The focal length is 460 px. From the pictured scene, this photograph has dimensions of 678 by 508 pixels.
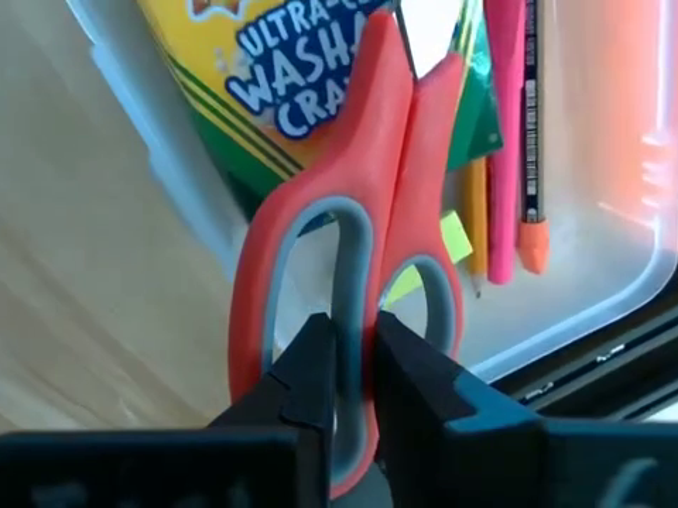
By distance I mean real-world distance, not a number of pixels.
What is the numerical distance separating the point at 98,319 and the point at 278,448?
139 millimetres

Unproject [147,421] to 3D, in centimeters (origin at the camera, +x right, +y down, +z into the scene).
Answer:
(-7.6, 6.7, 17.7)

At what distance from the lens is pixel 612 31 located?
156mm

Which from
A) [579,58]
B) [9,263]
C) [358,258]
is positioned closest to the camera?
[358,258]

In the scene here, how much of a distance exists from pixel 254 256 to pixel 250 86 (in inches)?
1.74

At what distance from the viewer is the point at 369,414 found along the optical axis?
96 mm

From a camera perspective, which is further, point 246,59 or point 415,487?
point 246,59

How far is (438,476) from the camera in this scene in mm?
61

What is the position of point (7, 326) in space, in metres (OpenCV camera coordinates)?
(-0.108, 0.024, 0.141)

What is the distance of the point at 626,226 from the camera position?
20.0cm

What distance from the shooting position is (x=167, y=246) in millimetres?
145

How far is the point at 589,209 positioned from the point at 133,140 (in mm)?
173

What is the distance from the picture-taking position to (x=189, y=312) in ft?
0.524

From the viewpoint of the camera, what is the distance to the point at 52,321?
145 millimetres

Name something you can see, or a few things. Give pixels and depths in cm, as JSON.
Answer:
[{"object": "yellow crayon box", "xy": [260, 71], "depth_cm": 10.2}, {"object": "pink-red marker", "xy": [504, 192], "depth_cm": 16.8}, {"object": "red-handled scissors", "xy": [379, 157], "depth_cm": 9.1}]

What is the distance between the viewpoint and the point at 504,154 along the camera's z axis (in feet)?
0.526

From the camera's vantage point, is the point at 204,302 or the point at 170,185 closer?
the point at 170,185

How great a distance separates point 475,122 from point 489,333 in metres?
0.116
